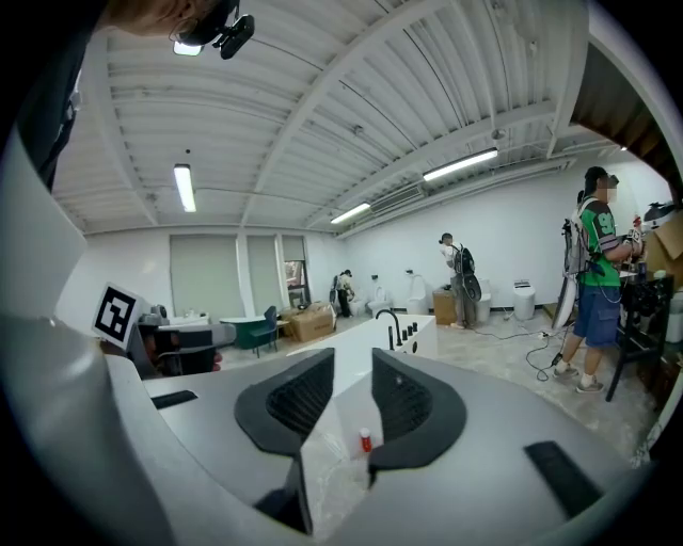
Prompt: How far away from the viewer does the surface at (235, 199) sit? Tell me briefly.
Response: Roughly 2.64 metres.

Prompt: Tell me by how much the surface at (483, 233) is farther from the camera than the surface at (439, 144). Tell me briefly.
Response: Roughly 0.98 metres.

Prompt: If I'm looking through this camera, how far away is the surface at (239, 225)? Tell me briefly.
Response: That's 3.37 metres.

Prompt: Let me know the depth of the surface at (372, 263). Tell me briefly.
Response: 4.92 metres.

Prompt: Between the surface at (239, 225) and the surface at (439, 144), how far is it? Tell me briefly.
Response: Roughly 4.29 metres in a straight line.

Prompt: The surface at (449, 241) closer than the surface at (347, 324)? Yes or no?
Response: yes

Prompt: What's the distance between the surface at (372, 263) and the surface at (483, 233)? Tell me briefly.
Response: Around 3.06 metres, point to point.

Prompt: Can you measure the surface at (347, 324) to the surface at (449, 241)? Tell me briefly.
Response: Approximately 2.93 metres.

